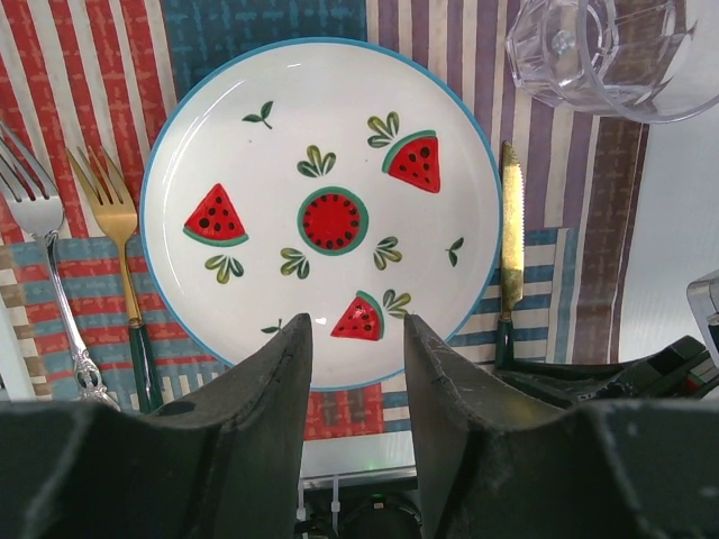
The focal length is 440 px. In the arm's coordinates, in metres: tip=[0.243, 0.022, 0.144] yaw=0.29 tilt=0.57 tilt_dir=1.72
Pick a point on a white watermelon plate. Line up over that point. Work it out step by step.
White watermelon plate: pixel (326, 213)
Spot straight below the gripper: (341, 239)
Error right in the picture ≈ -0.008 m
Error up in the picture ≈ 0.016 m
Picture right, in the arm's axes = (cos(yaw), sin(yaw)) = (cos(0.29), sin(0.29)) = (0.958, 0.286)
Picture up, in the arm's axes = (-sin(yaw), cos(yaw)) = (-0.286, 0.958)
Move = error right * picture right + error up * picture up = -0.008 * (0.958, 0.286) + 0.016 * (-0.286, 0.958) = (-0.012, 0.013) m
Goal = tip + move = (0.243, 0.022) + (-0.012, 0.013) = (0.231, 0.035) m
Distance to move = sqrt((-0.012)^2 + 0.013^2) = 0.018 m
Lined up before the move (within 0.02 m)? 0.018 < 0.02, so yes
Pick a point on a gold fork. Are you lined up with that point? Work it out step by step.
Gold fork: pixel (120, 243)
Spot straight below the gripper: (341, 239)
Error right in the picture ≈ -0.130 m
Error up in the picture ≈ 0.001 m
Picture right, in the arm's axes = (cos(yaw), sin(yaw)) = (cos(0.29), sin(0.29)) = (0.958, 0.286)
Picture up, in the arm's axes = (-sin(yaw), cos(yaw)) = (-0.286, 0.958)
Move = error right * picture right + error up * picture up = -0.130 * (0.958, 0.286) + 0.001 * (-0.286, 0.958) = (-0.125, -0.036) m
Goal = tip + move = (0.243, 0.022) + (-0.125, -0.036) = (0.118, -0.014) m
Distance to move = sqrt((-0.125)^2 + (-0.036)^2) = 0.130 m
Lined up (within 0.02 m)? 0.130 >= 0.02, so no
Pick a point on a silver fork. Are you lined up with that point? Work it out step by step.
Silver fork: pixel (37, 212)
Spot straight below the gripper: (341, 239)
Error right in the picture ≈ -0.171 m
Error up in the picture ≈ 0.021 m
Picture right, in the arm's axes = (cos(yaw), sin(yaw)) = (cos(0.29), sin(0.29)) = (0.958, 0.286)
Picture up, in the arm's axes = (-sin(yaw), cos(yaw)) = (-0.286, 0.958)
Move = error right * picture right + error up * picture up = -0.171 * (0.958, 0.286) + 0.021 * (-0.286, 0.958) = (-0.170, -0.029) m
Goal = tip + move = (0.243, 0.022) + (-0.170, -0.029) = (0.073, -0.007) m
Distance to move = sqrt((-0.170)^2 + (-0.029)^2) = 0.172 m
Lined up (within 0.02 m)? 0.172 >= 0.02, so no
